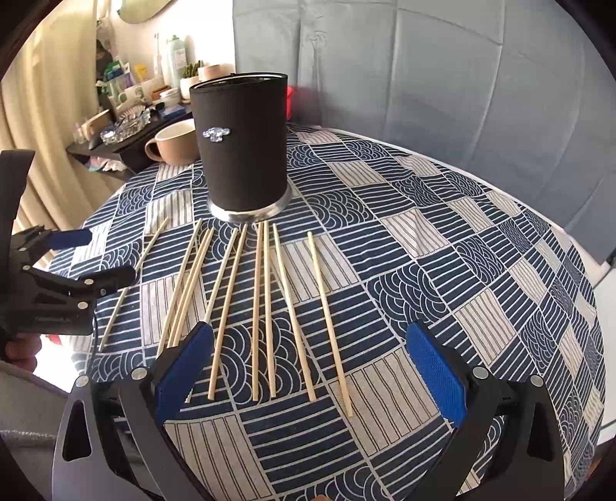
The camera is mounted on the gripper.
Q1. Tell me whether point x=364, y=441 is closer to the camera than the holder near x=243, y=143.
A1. Yes

